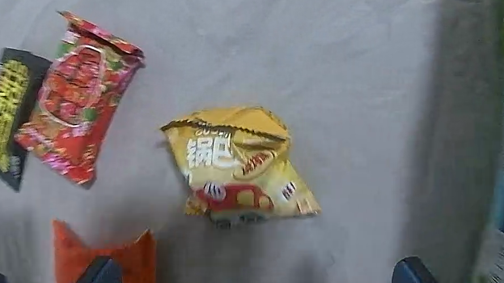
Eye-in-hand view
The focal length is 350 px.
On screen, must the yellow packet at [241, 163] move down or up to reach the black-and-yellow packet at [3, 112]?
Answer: up
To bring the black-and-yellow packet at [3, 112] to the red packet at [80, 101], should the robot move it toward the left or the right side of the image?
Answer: right
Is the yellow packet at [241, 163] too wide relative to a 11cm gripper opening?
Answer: No
